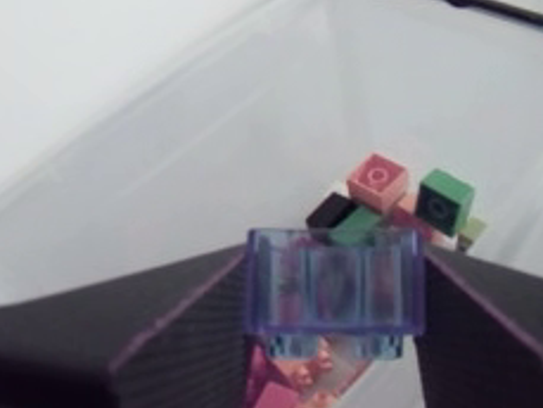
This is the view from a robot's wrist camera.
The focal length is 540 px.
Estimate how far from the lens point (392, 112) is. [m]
Close to 0.346 m.
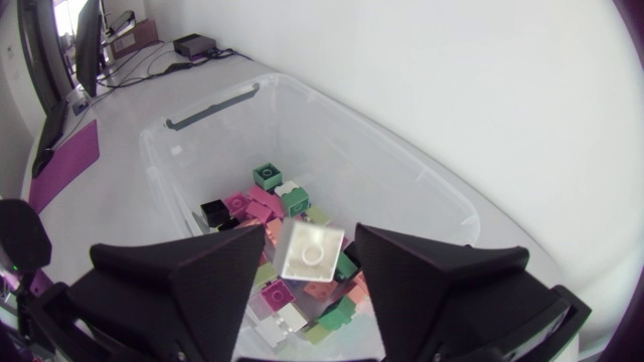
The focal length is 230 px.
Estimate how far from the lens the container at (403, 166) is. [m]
Close to 0.188 m.
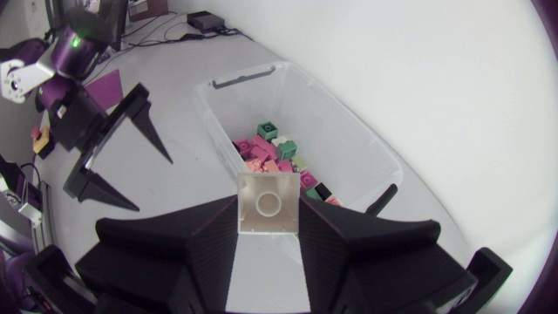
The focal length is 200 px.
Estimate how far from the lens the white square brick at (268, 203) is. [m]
Close to 0.103 m.
